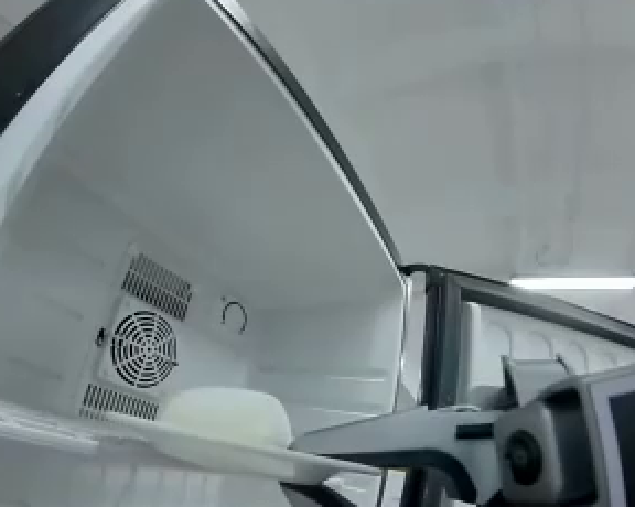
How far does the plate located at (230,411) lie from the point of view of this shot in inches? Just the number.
6.0

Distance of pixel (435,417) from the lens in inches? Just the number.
5.9

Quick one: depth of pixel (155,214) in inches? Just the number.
12.9

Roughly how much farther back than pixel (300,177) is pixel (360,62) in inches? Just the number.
86.9

